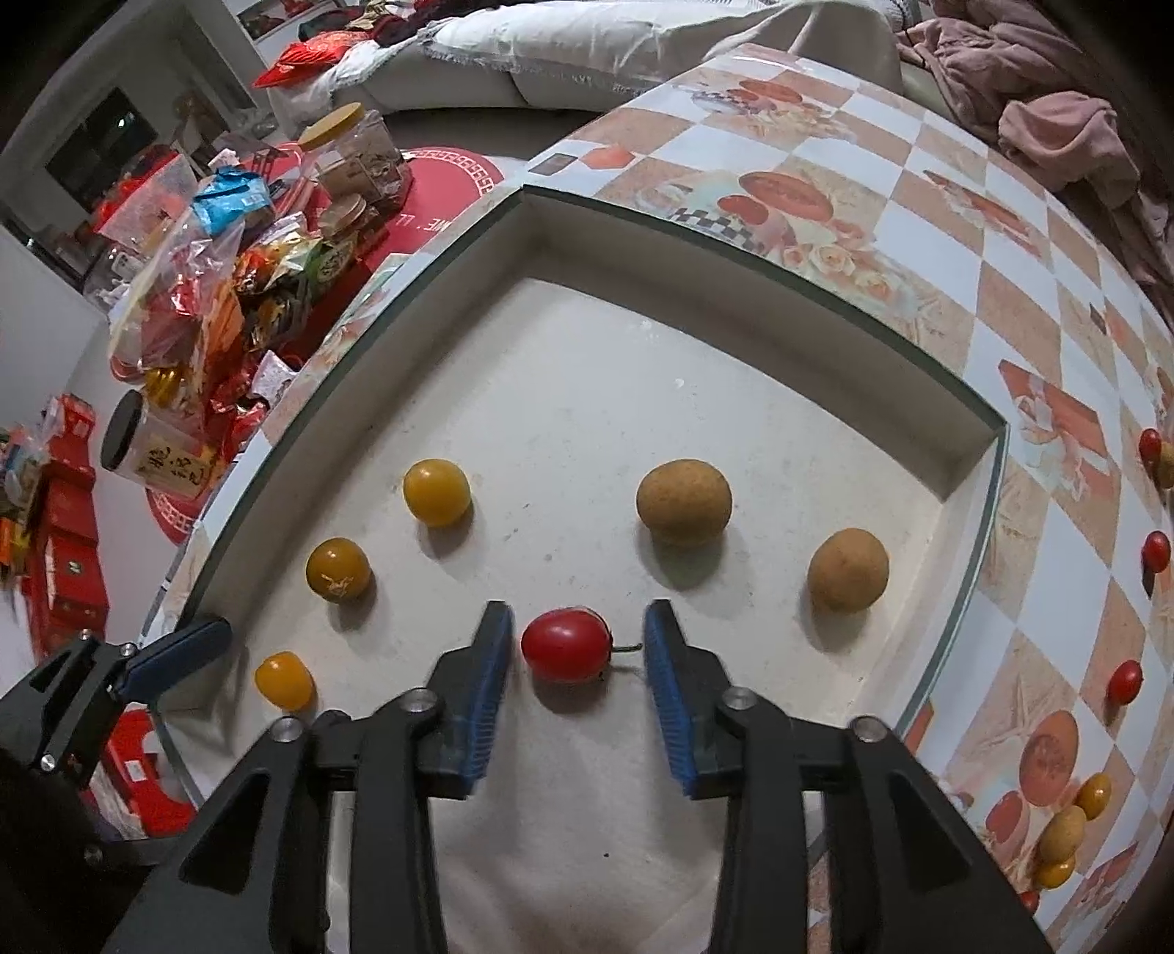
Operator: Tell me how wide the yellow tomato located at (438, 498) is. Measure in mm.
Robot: 21 mm
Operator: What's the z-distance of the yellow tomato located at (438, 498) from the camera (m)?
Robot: 0.135 m
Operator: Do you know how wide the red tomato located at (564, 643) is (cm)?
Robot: 2.4 cm
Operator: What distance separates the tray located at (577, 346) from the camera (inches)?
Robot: 6.5 in
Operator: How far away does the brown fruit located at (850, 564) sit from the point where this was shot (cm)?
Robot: 10.5 cm
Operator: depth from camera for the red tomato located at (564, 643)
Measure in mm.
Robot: 109 mm
